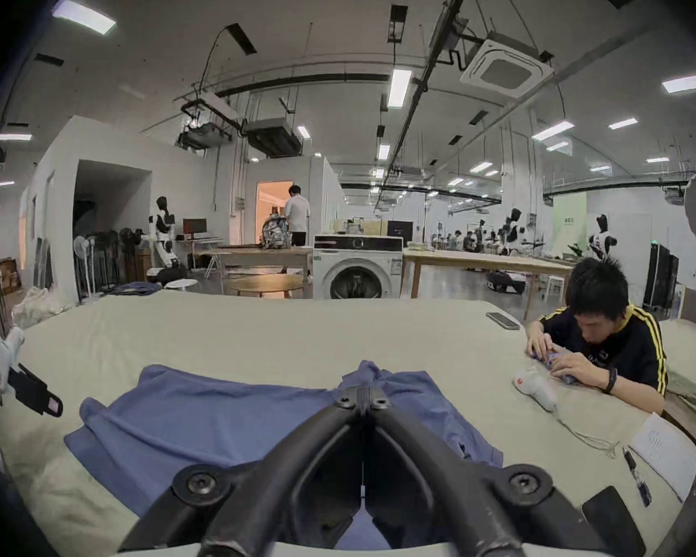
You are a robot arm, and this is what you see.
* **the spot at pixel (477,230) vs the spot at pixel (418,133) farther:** the spot at pixel (418,133)
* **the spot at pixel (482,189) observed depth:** 7.27m
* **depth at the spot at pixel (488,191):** 7.25m
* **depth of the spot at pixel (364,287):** 1.62m
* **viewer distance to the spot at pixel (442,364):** 0.50m
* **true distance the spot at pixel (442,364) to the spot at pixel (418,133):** 9.11m
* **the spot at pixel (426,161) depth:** 8.01m
